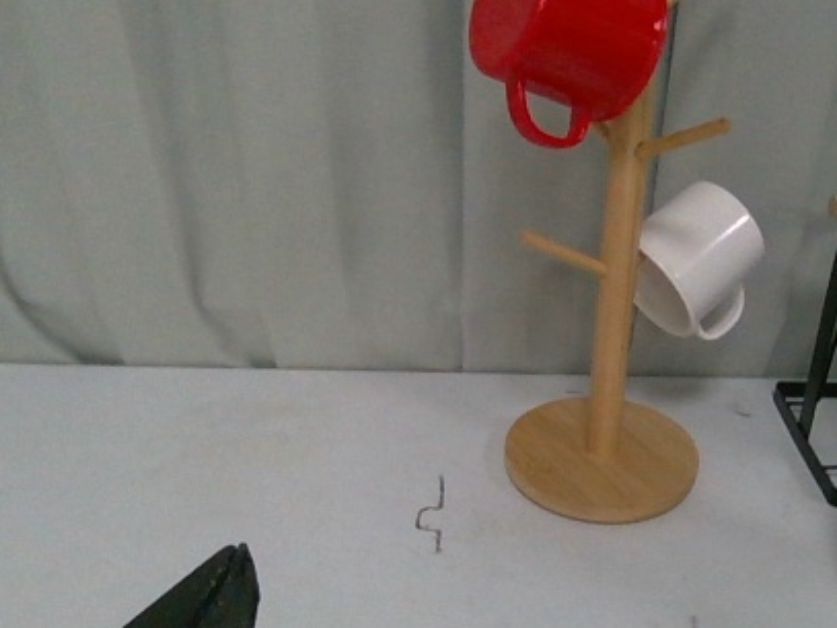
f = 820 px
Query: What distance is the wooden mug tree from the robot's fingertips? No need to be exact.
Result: About 423 mm
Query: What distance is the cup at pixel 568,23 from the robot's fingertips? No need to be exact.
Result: About 305 mm
